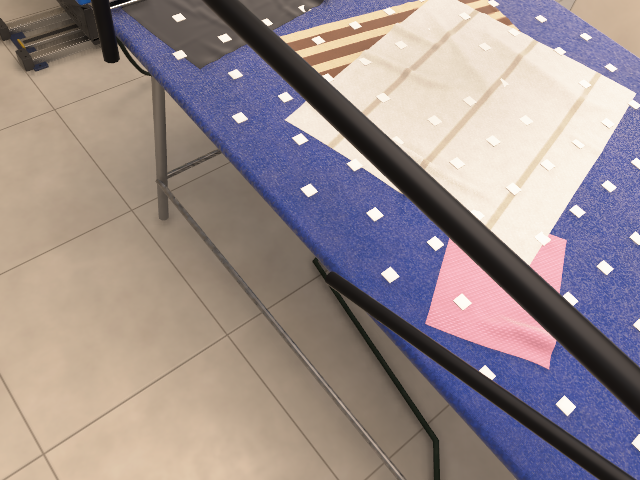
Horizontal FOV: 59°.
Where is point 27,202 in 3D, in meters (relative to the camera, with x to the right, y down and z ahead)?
(-1.026, -0.131, 2.001)

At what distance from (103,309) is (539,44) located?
58.60 inches

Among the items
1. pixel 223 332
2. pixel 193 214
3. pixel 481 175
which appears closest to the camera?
pixel 481 175

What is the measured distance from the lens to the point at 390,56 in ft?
4.47

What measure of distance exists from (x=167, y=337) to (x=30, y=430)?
445 millimetres

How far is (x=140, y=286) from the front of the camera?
1.88m

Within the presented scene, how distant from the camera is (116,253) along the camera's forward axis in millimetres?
1934

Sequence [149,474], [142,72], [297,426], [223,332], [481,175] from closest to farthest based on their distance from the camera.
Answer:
[481,175]
[149,474]
[297,426]
[223,332]
[142,72]

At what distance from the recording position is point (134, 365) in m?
1.73

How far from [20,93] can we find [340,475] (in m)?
1.90

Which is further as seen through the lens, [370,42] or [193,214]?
[193,214]

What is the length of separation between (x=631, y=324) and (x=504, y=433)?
343 mm

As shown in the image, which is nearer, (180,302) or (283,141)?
(283,141)

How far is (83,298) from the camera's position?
1827 millimetres

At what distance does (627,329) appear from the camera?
101.6cm

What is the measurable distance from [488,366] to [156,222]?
1.41m

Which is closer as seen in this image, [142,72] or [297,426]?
[297,426]

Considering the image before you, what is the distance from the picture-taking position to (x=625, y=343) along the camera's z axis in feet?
3.28

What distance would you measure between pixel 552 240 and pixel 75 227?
1557mm

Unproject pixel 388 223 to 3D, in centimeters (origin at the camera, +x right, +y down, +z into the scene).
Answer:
(13.0, -3.1, 107.9)

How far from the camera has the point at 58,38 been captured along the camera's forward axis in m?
2.47

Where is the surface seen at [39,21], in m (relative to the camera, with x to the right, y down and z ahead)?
(-1.224, -0.953, 2.491)

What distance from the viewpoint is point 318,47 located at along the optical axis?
134.6 centimetres
